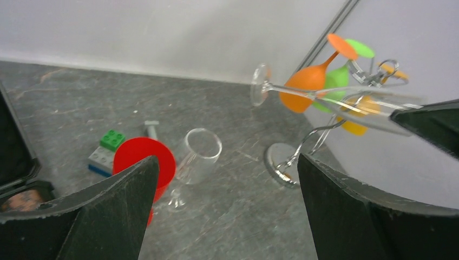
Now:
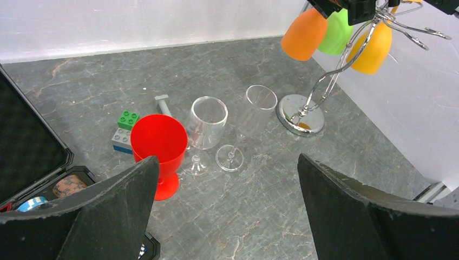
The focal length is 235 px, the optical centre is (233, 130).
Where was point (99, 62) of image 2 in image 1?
[94, 77]
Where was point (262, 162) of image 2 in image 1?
[245, 207]
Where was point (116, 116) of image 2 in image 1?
[99, 133]
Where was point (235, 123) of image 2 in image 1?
[222, 162]
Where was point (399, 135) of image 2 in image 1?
hidden
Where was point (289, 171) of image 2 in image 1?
[270, 221]
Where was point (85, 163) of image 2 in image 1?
[51, 179]
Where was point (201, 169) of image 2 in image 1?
[179, 205]
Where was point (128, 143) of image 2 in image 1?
[106, 164]
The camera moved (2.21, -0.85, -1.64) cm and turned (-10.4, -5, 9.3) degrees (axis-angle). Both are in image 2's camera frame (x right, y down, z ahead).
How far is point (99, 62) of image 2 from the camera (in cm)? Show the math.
In image 1: (94, 77)
Lens distortion: small
Corrected for the turn = (94, 77) rotated by (10.4, 5, -9.3) degrees = (104, 56)
Parallax in y = 56 - 62 = -6 px, too small to triangulate
Depth ≈ 60.6 cm
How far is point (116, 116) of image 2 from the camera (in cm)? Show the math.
In image 1: (99, 133)
Lens distortion: small
Corrected for the turn = (99, 133) rotated by (10.4, 5, -9.3) degrees = (123, 110)
Parallax in x = 123 - 116 = 7 px, too small to triangulate
Depth ≈ 52.9 cm
